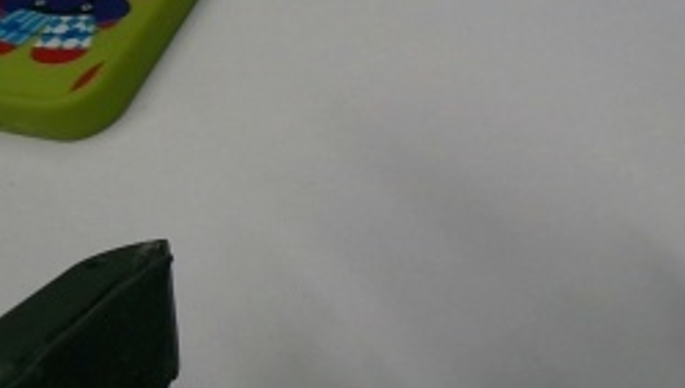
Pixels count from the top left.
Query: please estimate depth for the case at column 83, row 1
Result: Approximately 21.4 cm.
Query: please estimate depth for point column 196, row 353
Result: Approximately 14.2 cm.
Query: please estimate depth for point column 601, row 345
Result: Approximately 12.6 cm.
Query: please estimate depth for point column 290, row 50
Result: Approximately 19.9 cm.
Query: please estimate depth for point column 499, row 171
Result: Approximately 15.8 cm.
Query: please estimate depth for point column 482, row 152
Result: Approximately 16.2 cm.
